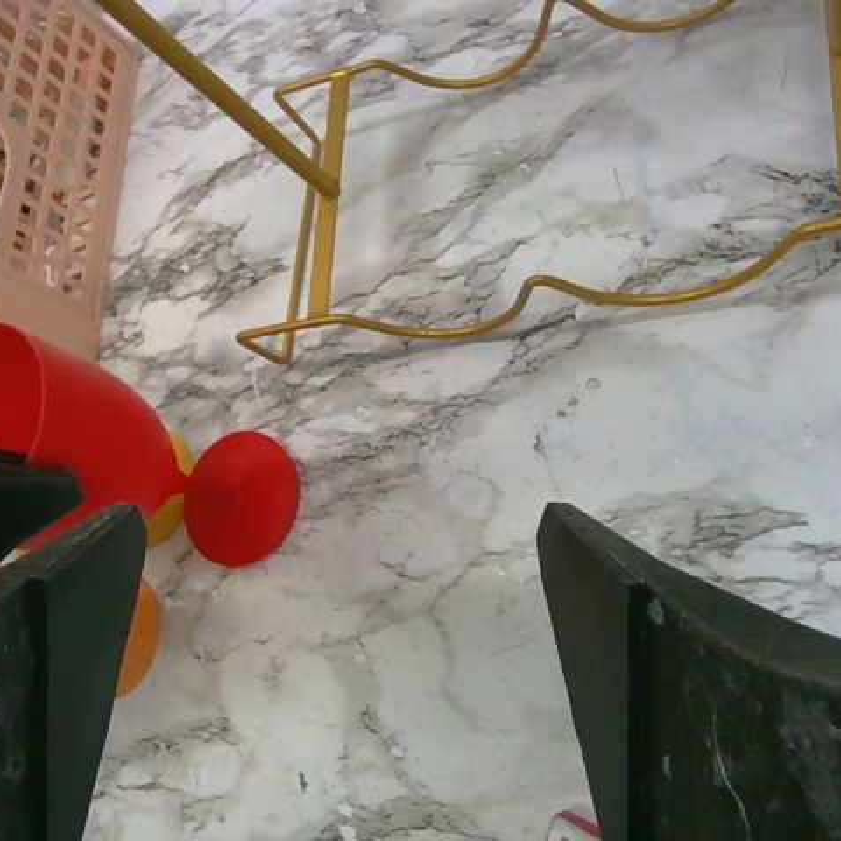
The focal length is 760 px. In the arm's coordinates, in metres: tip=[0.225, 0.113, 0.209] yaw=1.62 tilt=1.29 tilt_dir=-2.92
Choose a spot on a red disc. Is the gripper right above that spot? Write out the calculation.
Red disc: at (244, 477)
Spot straight below the gripper: (616, 621)
Error right in the picture ≈ -0.192 m
Error up in the picture ≈ 0.091 m
Picture right, in the arm's axes = (cos(yaw), sin(yaw)) = (cos(1.62), sin(1.62)) = (-0.049, 0.999)
Picture up, in the arm's axes = (-sin(yaw), cos(yaw)) = (-0.999, -0.049)
Move = error right * picture right + error up * picture up = -0.192 * (-0.049, 0.999) + 0.091 * (-0.999, -0.049) = (-0.082, -0.196) m
New position = tip + move = (0.225, 0.113) + (-0.082, -0.196) = (0.143, -0.083) m
Distance to move = sqrt((-0.082)^2 + (-0.196)^2) = 0.212 m
Lined up (within 0.02 m)? 0.212 >= 0.02, so no
